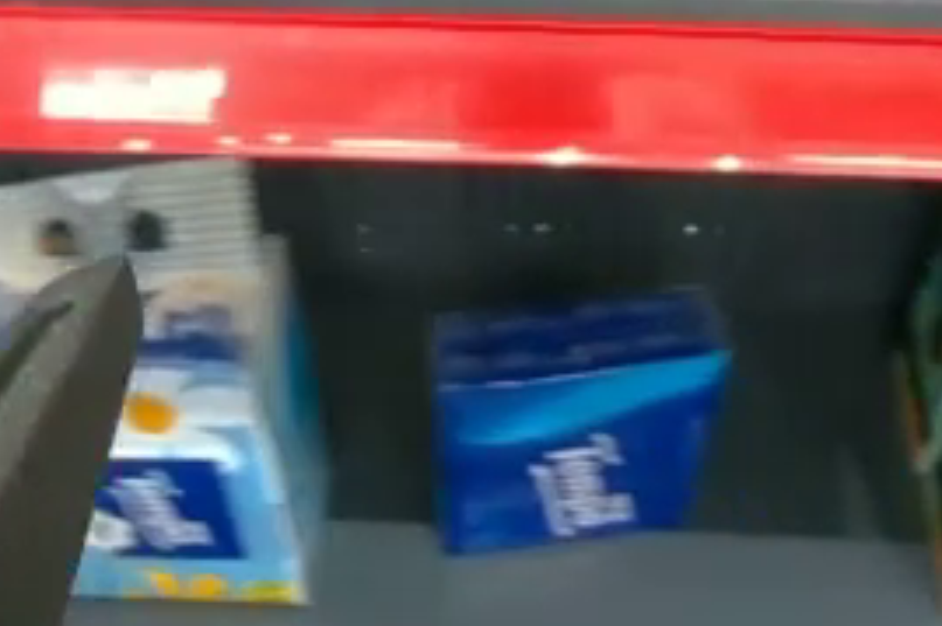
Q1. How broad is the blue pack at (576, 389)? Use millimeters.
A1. 143 mm

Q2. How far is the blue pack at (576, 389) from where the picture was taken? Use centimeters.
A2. 57.1 cm

